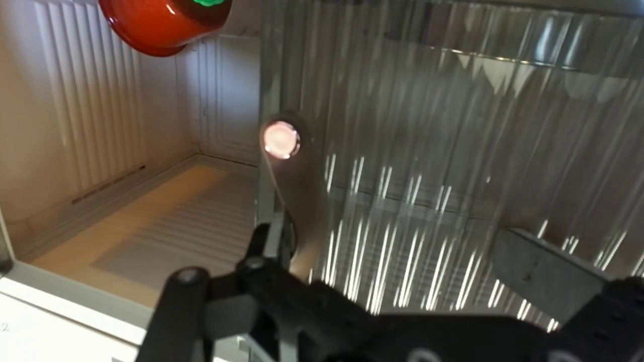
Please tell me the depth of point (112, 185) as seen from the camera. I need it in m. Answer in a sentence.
From where the picture was taken, point (112, 185) is about 0.39 meters away.
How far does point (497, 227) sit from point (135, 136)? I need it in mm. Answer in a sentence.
distance from point (135, 136) to point (497, 227) is roughly 383 millimeters
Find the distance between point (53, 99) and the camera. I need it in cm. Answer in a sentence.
From where the picture was taken, point (53, 99) is about 30 centimeters away.
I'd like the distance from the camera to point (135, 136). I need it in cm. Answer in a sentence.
The z-distance from the camera to point (135, 136) is 40 centimeters.
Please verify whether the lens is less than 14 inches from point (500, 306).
Yes.
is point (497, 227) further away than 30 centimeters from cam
No.
